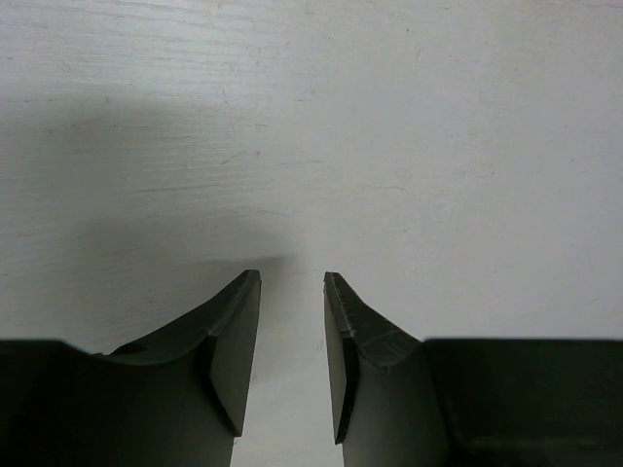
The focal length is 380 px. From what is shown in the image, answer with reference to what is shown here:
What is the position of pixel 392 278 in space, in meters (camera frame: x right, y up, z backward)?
(0.049, -0.023, -0.213)

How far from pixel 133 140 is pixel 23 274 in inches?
2.33

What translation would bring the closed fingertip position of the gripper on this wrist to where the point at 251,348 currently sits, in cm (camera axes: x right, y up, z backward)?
(-1.5, -2.6, 0.4)

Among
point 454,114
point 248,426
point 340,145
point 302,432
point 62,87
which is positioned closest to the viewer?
point 62,87

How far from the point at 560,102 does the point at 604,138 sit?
0.066 meters

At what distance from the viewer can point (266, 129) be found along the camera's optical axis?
5.77 inches

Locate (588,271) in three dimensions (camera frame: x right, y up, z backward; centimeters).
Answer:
(24.3, -3.0, -32.3)

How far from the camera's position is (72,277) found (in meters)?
0.136

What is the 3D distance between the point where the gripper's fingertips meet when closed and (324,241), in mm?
38

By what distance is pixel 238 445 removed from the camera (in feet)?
0.696

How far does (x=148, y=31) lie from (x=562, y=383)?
5.27 inches

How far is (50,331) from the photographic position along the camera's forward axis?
14.0cm

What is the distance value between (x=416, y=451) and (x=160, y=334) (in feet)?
0.204

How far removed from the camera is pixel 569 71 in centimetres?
21.2

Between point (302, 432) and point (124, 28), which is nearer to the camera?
point (124, 28)

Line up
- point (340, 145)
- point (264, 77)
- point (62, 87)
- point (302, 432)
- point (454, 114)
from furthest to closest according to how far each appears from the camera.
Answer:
point (302, 432)
point (454, 114)
point (340, 145)
point (264, 77)
point (62, 87)

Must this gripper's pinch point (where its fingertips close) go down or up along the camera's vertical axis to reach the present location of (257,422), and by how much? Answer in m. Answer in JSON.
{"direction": "down", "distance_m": 0.087}

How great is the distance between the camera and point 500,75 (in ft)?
0.622

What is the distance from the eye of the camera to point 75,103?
116 millimetres

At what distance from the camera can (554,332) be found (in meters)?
0.341

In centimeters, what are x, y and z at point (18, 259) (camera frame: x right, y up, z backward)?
(-9.5, -0.7, -12.6)

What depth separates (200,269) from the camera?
15.7 cm

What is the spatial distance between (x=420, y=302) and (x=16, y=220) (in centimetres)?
20.3

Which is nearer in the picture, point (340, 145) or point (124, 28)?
point (124, 28)

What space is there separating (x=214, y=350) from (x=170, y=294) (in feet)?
0.255

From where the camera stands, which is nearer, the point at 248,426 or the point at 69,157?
the point at 69,157

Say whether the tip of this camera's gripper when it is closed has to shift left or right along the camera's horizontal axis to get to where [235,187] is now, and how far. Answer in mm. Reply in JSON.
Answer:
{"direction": "left", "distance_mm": 22}
